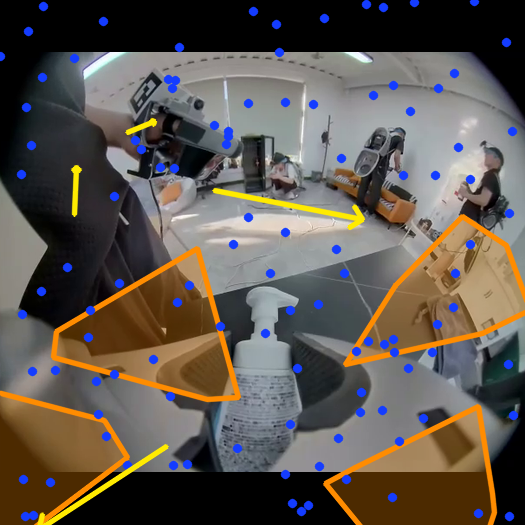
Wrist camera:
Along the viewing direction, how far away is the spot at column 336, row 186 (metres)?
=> 2.52 m
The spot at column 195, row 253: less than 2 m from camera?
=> yes
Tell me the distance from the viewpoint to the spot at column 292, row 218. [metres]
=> 1.78 m
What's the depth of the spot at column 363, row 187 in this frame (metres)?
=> 1.80 m
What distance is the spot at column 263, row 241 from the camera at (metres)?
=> 1.44 m
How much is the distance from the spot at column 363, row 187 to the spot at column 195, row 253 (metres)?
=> 2.85 m
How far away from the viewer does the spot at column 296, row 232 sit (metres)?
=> 1.56 m
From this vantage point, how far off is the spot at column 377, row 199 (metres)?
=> 1.66 m
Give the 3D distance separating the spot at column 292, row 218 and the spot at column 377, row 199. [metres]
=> 1.56 m
